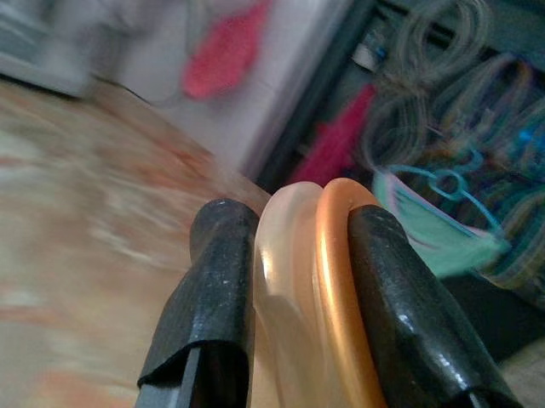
The camera's distance to pixel [152, 208] comes out to 15 inches.
The estimated distance from pixel [337, 244] to pixel [152, 208] is 14 inches.
From pixel [208, 197] to pixel [179, 23] it is 22 inches.
The camera's distance to pixel [209, 242] comes out to 3 inches.
Along the camera's viewing axis, pixel [179, 23] is 32 inches out.
Of the pair pixel [208, 197] and pixel [382, 292], the one farther out is pixel [208, 197].
In this image, the depth of pixel [322, 314] is roughly 3 inches.
The camera is separated from pixel [337, 244] by 3 inches.
